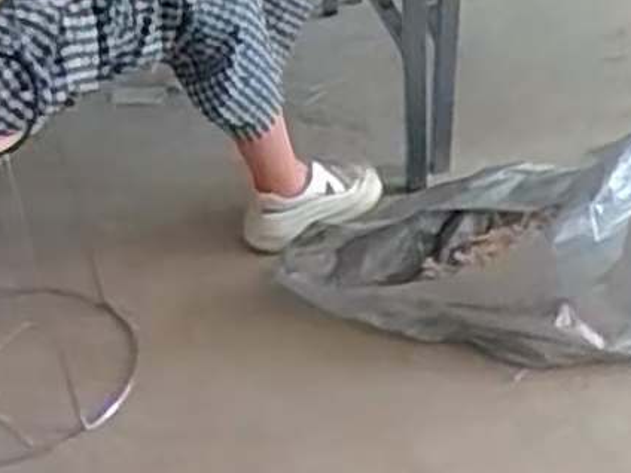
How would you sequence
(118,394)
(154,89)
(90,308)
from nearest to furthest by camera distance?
(118,394)
(90,308)
(154,89)

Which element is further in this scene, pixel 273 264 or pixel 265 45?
pixel 273 264

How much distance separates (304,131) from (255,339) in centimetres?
60.8

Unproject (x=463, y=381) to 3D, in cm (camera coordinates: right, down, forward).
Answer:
(18.7, 18.4, 138.8)

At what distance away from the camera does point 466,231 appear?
1.507m

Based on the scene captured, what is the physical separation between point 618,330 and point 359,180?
0.466 metres

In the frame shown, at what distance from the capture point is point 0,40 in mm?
1038

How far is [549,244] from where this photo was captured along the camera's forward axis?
132.1 centimetres

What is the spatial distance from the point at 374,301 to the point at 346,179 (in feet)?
0.960

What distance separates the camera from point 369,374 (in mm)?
1404

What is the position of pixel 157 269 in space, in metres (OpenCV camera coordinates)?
(-0.234, 0.049, 1.609)

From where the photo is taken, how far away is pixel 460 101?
1.853m

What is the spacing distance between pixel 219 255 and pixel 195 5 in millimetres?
454

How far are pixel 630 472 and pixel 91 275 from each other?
2.645 ft

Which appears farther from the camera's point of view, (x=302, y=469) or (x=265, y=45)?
(x=265, y=45)

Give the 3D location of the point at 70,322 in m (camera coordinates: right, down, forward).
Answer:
(-0.344, 0.120, 1.526)

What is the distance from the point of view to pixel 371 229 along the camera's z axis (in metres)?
1.540

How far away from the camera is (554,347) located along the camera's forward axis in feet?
4.597

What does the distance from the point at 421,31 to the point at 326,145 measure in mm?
468

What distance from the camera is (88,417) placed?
1378 mm

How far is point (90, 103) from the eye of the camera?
2151 millimetres

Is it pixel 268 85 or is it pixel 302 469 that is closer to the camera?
pixel 302 469

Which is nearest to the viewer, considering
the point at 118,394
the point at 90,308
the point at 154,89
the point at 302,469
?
the point at 302,469
